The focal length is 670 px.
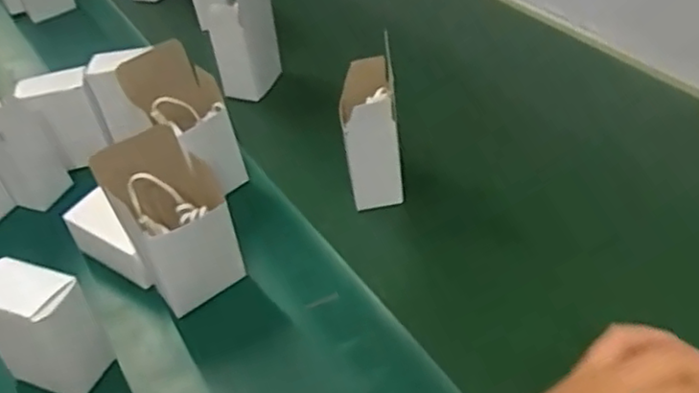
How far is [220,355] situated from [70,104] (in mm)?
293

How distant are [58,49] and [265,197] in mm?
578

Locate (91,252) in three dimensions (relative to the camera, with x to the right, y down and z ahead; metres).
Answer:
(-0.221, 0.048, 0.573)

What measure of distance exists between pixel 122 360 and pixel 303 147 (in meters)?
0.302

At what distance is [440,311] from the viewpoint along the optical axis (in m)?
0.711

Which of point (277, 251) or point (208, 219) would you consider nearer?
point (208, 219)

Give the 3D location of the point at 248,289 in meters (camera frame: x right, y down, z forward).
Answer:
(-0.081, 0.075, 0.541)

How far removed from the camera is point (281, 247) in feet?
1.915

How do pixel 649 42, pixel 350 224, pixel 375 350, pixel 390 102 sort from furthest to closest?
pixel 649 42, pixel 350 224, pixel 390 102, pixel 375 350

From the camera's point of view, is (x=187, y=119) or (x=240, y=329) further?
(x=187, y=119)

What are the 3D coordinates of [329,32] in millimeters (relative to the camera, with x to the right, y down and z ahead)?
(-23, -190, 774)

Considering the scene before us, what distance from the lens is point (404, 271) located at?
70.5cm

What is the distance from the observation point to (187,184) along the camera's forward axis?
49.6 cm

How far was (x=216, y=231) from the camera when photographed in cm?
49.9

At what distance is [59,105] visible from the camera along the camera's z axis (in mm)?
627

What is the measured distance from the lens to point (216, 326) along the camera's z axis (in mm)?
521

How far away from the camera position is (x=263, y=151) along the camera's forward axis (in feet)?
2.392

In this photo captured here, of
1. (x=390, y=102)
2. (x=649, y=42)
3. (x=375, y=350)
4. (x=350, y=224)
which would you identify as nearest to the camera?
(x=375, y=350)

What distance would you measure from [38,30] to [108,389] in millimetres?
700

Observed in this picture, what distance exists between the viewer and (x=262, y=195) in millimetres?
629

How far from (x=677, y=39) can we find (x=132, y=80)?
2.579ft

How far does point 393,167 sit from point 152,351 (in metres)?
0.248

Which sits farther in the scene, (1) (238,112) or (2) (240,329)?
(1) (238,112)
